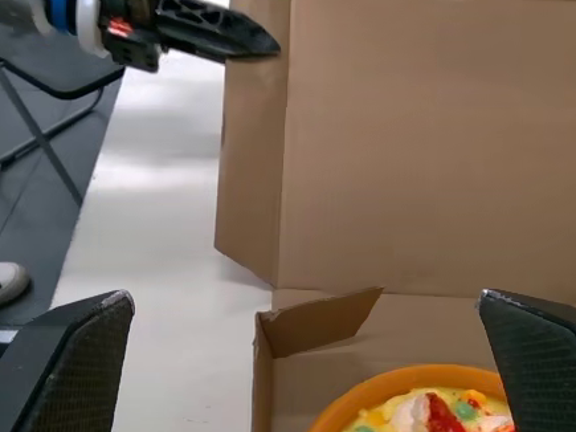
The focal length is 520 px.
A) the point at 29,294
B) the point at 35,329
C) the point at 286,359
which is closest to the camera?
the point at 35,329

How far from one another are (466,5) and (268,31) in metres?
0.130

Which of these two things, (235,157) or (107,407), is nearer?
(107,407)

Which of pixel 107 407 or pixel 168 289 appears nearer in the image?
pixel 107 407

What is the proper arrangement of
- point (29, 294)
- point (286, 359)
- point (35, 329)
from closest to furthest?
point (35, 329) < point (286, 359) < point (29, 294)

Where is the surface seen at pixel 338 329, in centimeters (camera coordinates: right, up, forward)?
(2.8, -6.4, 29.0)

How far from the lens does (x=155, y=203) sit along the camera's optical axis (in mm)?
380

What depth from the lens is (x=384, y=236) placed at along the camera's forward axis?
1.045 ft

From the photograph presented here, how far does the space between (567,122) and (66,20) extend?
313 millimetres

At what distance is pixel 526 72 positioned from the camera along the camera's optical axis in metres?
0.339

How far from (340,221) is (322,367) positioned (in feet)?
0.289

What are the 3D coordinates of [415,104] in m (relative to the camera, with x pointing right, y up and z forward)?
(0.079, 0.069, 0.333)

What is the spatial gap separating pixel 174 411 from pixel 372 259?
0.476ft

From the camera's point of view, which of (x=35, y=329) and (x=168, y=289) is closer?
(x=35, y=329)

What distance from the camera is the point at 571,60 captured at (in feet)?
1.119

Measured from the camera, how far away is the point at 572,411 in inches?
2.87

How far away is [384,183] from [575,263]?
12.5cm

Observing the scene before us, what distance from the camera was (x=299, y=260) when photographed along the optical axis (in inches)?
12.48

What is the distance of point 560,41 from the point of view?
1.127 feet

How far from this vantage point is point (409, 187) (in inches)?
12.72

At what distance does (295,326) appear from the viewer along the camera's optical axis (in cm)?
27.2

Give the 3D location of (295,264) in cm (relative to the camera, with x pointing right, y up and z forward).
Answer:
(0.5, -3.0, 31.7)

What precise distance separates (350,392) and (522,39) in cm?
25.0
